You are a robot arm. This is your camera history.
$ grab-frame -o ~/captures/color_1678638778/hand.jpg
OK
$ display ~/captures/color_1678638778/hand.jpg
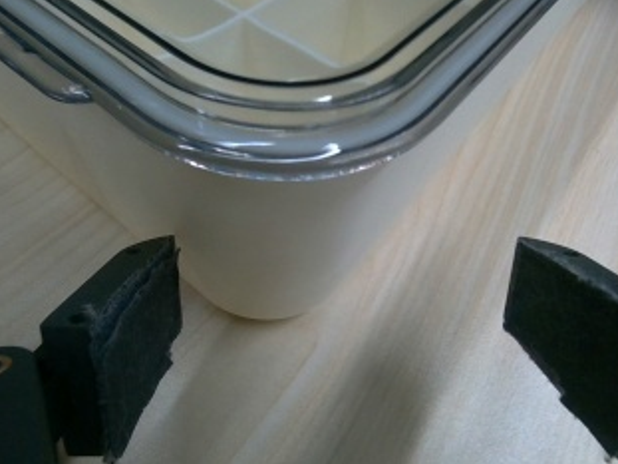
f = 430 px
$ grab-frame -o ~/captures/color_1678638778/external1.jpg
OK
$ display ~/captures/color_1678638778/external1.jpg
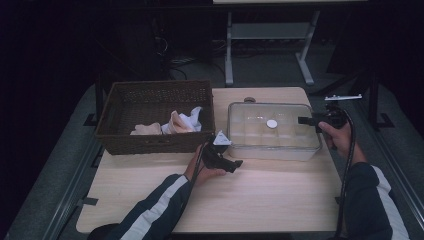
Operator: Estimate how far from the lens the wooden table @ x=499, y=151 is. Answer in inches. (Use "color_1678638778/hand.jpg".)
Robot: approximately 6.6 inches
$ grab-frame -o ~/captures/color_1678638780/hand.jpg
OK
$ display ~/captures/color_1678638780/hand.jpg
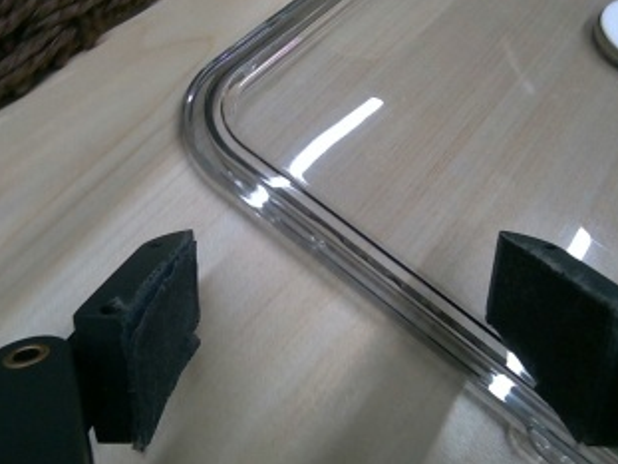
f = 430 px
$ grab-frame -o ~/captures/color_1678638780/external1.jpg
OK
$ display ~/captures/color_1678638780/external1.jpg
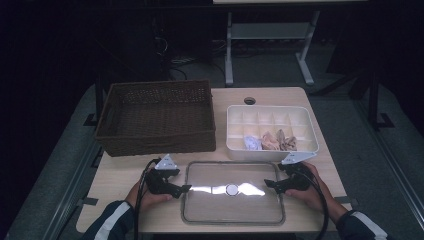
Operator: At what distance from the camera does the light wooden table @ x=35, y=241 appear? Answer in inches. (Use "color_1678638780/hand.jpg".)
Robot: approximately 4.3 inches
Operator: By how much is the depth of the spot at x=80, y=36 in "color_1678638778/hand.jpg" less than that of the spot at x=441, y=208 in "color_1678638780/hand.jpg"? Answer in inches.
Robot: 2.2 inches
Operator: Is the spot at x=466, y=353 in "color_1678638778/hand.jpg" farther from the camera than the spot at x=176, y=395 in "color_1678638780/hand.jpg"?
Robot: yes
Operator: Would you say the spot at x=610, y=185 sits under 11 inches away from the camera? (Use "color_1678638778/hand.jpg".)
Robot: yes
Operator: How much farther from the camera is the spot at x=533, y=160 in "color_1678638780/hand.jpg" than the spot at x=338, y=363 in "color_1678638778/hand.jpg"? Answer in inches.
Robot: 0.8 inches
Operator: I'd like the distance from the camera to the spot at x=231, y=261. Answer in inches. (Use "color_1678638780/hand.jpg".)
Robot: approximately 4.5 inches
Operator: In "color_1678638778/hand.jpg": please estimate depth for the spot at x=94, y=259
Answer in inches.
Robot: approximately 5.1 inches
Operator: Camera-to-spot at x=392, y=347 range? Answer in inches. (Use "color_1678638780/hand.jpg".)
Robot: approximately 4.3 inches
